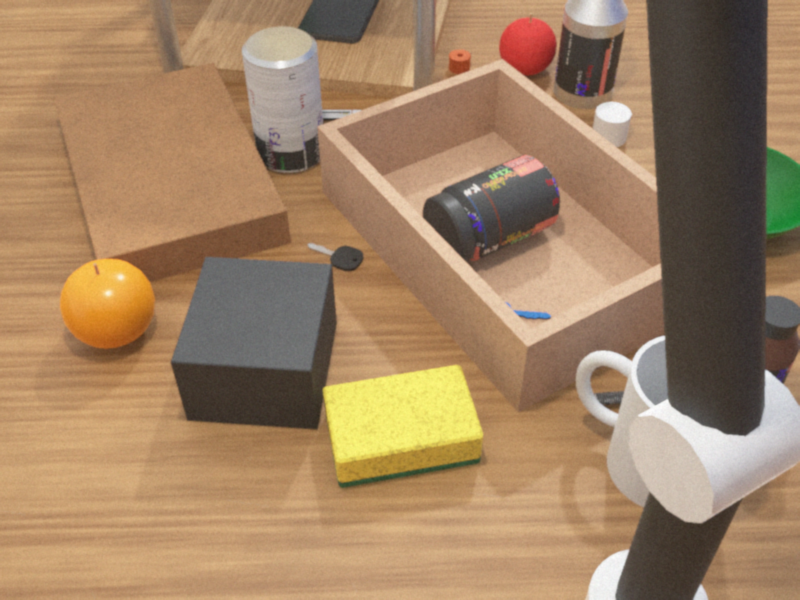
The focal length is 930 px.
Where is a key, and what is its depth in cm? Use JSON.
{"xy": [341, 256], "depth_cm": 80.4}
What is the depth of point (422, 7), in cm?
88.2
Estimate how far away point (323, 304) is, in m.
0.676
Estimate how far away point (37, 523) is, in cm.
63.1
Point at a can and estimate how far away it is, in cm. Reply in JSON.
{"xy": [284, 97], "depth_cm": 82.1}
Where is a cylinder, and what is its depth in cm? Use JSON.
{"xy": [612, 122], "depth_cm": 89.1}
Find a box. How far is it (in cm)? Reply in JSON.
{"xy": [257, 343], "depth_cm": 65.0}
